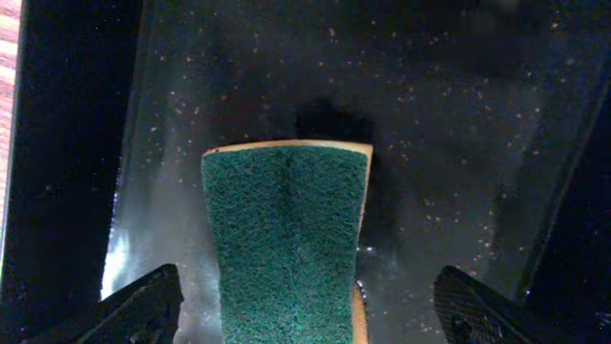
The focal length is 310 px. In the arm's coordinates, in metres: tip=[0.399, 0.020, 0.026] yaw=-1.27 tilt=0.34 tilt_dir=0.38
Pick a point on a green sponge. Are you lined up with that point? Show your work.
Green sponge: pixel (285, 238)
Where the gripper would land: (305, 266)
Gap right in the picture ~ -0.007 m
Gap up in the picture ~ 0.010 m
Picture right, in the arm's axes = (cos(yaw), sin(yaw)) = (cos(-1.27), sin(-1.27)) = (0.296, -0.955)
Picture up, in the arm's axes = (-sin(yaw), cos(yaw)) = (0.955, 0.296)
Move = gap right * picture right + gap up * picture up = -0.007 * (0.296, -0.955) + 0.010 * (0.955, 0.296) = (0.007, 0.010) m
New position = tip + move = (0.399, 0.020) + (0.007, 0.010) = (0.406, 0.030) m
Distance to move = sqrt(0.007**2 + 0.010**2) = 0.012 m
Lined up (within 0.02 m)? 0.012 < 0.02, so yes
